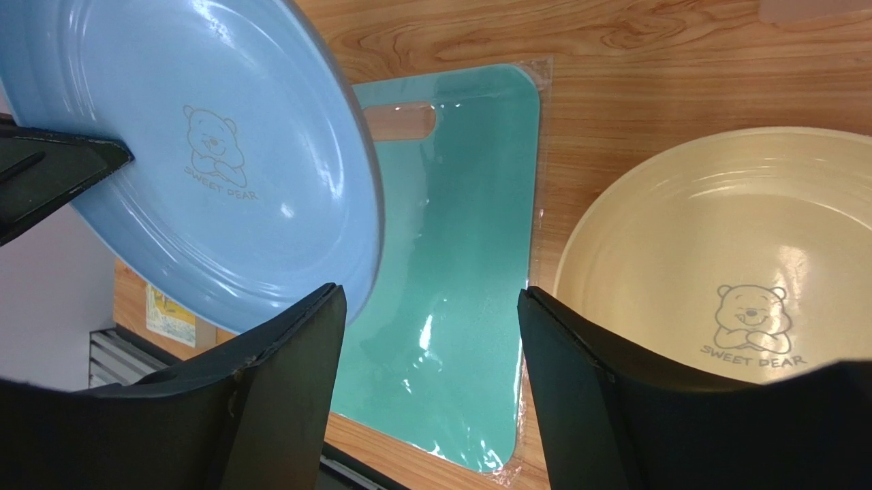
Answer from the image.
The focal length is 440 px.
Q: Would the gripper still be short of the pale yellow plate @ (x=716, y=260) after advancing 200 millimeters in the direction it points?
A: no
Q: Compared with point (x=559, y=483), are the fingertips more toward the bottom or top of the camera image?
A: top
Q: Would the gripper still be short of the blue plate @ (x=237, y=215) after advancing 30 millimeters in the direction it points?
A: yes
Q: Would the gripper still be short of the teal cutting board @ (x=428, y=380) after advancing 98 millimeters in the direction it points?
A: no
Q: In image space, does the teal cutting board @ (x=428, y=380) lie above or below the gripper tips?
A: below
